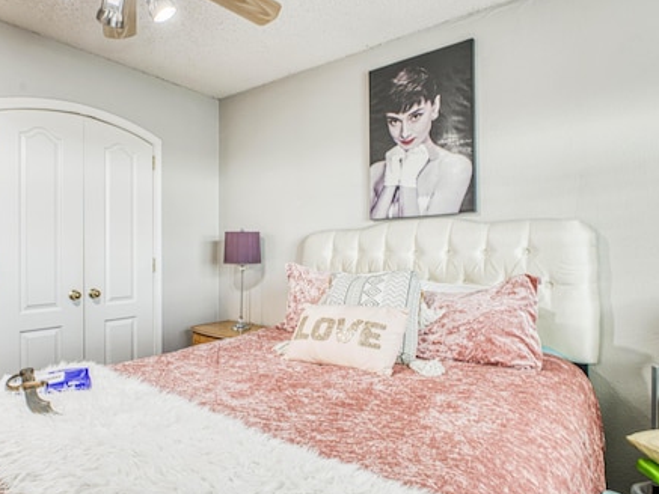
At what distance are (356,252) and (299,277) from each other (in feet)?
1.63

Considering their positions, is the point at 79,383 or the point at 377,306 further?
the point at 377,306

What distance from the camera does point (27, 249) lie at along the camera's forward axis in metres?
2.26

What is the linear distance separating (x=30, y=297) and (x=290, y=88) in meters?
2.37

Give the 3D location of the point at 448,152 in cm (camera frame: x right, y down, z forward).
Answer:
(66, -54, 247)

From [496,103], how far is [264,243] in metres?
1.86

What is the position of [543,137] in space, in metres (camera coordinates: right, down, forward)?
(1.07, -0.56, 2.27)

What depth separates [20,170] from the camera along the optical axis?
2.24 m

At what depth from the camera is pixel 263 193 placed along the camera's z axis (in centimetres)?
331

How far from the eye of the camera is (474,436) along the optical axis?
1.10 metres

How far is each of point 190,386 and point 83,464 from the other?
1.93 ft

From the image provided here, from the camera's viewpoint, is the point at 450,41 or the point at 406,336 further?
the point at 450,41

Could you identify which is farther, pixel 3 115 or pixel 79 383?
pixel 3 115

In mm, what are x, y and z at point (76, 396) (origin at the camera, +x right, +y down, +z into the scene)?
(-807, 477, 1168)

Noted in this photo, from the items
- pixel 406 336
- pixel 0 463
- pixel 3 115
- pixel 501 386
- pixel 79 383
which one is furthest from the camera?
pixel 3 115

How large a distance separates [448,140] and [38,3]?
95.9 inches

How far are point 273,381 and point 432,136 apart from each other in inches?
68.9

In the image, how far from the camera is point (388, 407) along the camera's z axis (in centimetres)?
128

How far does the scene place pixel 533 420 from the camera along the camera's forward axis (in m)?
1.26

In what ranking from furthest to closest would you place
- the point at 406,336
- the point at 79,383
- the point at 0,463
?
the point at 406,336, the point at 79,383, the point at 0,463

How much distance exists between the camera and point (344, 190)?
2888mm

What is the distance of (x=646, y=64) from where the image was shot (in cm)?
207

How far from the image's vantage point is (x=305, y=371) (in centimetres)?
162
